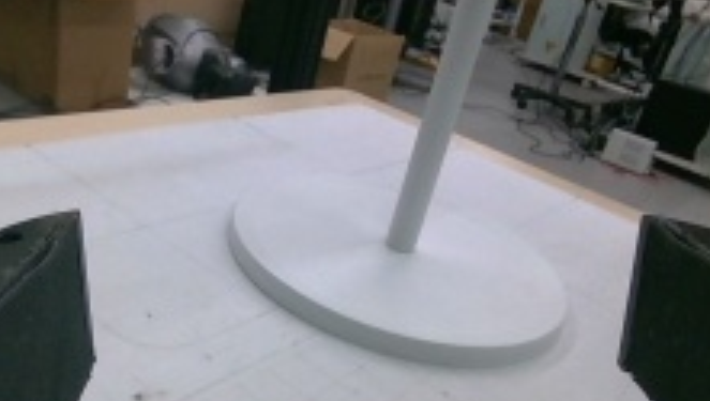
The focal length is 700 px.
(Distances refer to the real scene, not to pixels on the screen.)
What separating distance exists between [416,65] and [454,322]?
366.1 centimetres

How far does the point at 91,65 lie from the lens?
7.298ft

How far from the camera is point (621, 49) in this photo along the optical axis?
410.5 centimetres

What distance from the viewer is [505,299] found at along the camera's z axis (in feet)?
1.345

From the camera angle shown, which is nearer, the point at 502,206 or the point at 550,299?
the point at 550,299

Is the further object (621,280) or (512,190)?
(512,190)

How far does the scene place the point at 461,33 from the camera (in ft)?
1.236

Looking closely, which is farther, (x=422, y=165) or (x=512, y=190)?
(x=512, y=190)

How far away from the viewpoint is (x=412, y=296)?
0.383 m

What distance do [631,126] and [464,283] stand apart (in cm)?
359.2

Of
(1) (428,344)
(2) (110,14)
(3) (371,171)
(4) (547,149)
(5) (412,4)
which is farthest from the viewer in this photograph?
(5) (412,4)

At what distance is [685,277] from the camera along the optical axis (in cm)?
9.3

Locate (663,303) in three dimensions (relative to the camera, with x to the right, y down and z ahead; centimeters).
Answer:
(4.1, 1.4, 9.7)

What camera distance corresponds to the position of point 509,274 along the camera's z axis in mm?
441

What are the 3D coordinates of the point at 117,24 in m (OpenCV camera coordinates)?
(-0.781, -0.580, 2.236)

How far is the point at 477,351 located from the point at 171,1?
297.8 cm

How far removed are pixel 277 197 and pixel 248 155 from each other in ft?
0.339

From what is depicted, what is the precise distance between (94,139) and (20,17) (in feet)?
6.562

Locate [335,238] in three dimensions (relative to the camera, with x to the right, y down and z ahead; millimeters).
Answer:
(-13, 23, 422)

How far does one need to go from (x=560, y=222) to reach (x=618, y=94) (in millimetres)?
3698

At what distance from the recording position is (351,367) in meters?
0.329

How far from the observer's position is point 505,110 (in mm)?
3795

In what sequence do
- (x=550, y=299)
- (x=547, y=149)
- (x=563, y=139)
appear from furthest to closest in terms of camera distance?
1. (x=563, y=139)
2. (x=547, y=149)
3. (x=550, y=299)
